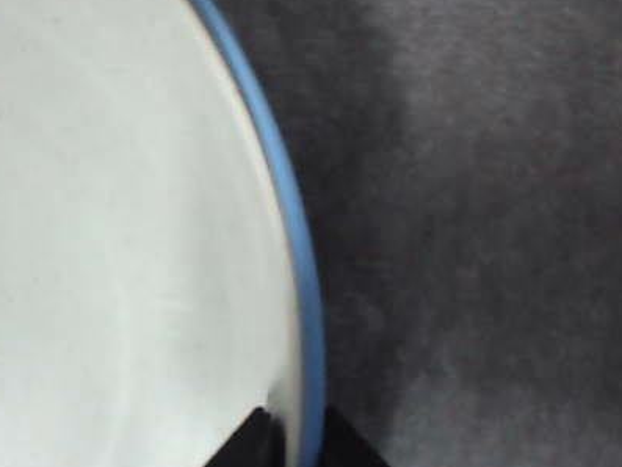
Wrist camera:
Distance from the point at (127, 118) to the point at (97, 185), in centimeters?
1.6cm.
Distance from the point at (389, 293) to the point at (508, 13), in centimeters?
5.6cm.
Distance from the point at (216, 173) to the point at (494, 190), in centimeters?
5.1cm.
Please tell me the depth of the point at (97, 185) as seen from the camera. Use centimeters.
14.0cm.
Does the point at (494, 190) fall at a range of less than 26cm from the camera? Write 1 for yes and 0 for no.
1
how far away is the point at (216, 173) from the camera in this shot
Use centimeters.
12.7cm.
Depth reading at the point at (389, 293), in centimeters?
13.5cm.
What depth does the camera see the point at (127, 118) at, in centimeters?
13.4cm.
